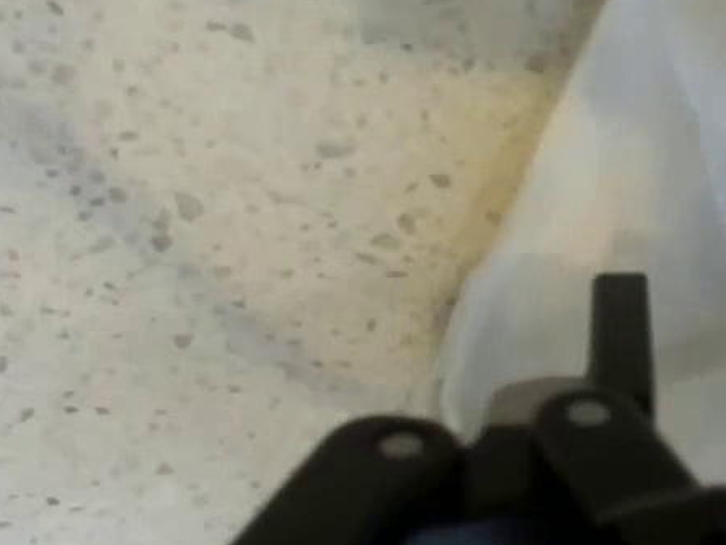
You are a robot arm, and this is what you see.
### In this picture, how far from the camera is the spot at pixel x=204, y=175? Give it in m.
0.185 m

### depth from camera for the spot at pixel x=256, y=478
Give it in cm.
21.3 cm

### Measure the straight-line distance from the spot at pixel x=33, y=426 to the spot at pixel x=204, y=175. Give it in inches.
2.1 in

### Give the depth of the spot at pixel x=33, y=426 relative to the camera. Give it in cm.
20.9 cm

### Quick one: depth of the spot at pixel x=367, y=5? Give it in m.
0.171 m

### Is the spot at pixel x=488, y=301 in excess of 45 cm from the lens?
no

